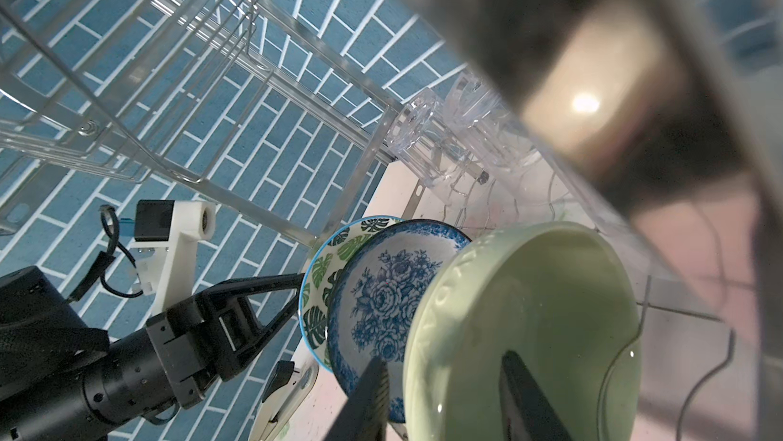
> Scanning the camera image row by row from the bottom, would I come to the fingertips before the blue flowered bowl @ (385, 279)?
Yes.
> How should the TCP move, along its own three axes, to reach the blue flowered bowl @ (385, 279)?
Left 38 mm; down 80 mm; forward 123 mm.
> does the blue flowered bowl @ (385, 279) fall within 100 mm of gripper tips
No.
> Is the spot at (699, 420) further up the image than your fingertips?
No.
